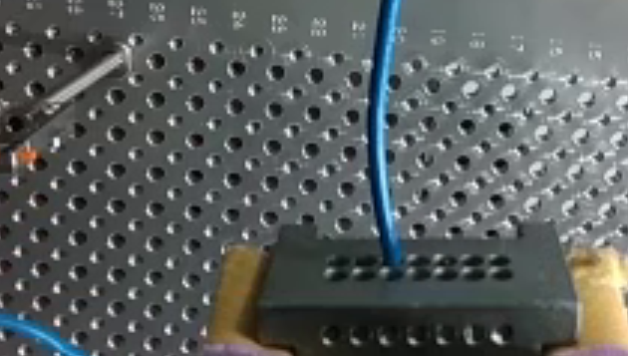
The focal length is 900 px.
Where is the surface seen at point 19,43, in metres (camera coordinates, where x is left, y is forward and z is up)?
(0.146, 0.466, 0.067)

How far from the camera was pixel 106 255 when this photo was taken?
50.2 centimetres

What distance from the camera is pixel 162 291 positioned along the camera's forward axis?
0.507 m

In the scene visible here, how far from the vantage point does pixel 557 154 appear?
1.515 ft

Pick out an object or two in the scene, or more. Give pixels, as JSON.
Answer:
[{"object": "blue cable", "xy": [381, 82]}, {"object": "grey connector", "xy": [396, 288]}]

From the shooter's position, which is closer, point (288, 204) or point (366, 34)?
point (366, 34)

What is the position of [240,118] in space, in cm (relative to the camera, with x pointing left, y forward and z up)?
(3.7, 46.9, 3.1)

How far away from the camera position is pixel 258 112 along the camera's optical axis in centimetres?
46.7

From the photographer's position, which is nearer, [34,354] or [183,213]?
[183,213]

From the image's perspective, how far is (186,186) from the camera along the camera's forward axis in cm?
48.5

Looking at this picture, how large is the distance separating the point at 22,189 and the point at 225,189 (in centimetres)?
10.6

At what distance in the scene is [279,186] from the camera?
48.0cm

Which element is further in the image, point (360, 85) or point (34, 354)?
point (34, 354)

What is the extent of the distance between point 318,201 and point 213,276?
0.073m

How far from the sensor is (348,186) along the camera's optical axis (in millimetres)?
480

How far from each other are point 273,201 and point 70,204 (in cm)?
10.7

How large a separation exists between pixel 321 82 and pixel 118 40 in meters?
0.103

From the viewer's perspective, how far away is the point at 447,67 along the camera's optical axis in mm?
451
